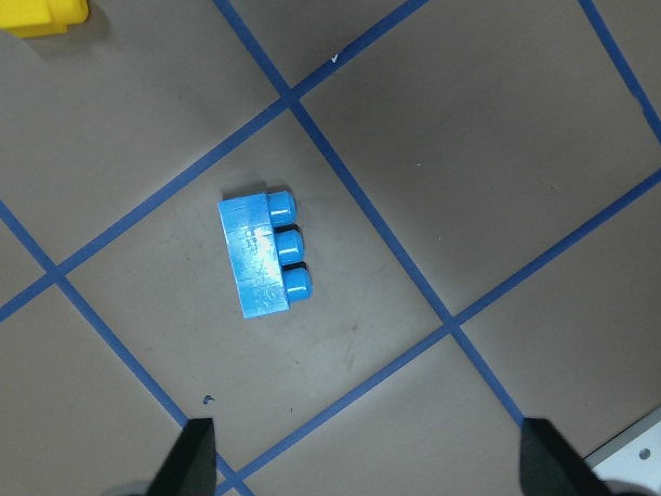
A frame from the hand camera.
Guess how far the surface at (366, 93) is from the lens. 404 mm
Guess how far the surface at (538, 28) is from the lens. 404 mm
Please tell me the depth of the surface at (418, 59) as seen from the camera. 402 mm
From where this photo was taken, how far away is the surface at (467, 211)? 425 mm
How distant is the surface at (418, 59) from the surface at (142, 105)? 222 mm
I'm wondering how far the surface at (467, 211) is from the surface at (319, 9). 202 mm
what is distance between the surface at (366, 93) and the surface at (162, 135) 166 mm
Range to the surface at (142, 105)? 395 mm
